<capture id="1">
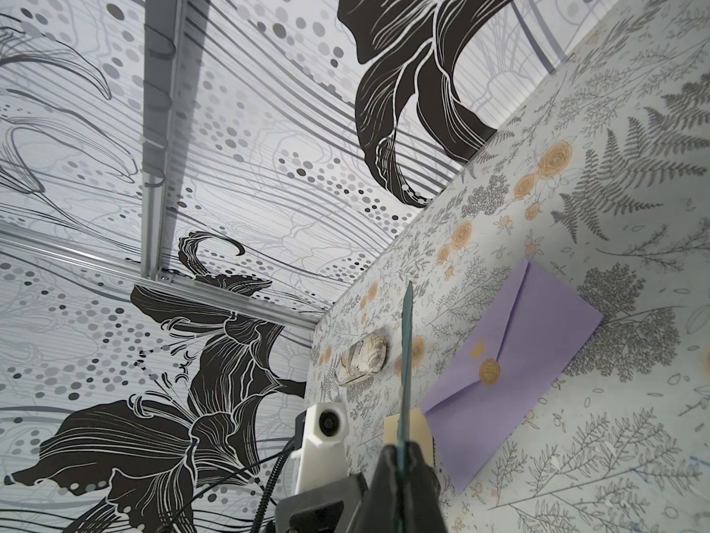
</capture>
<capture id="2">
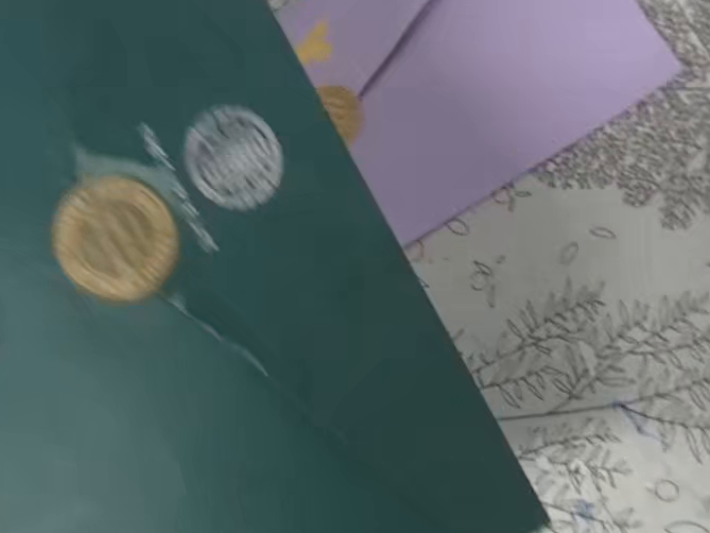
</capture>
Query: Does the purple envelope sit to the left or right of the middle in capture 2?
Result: Right.
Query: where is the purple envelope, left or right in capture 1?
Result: Right.
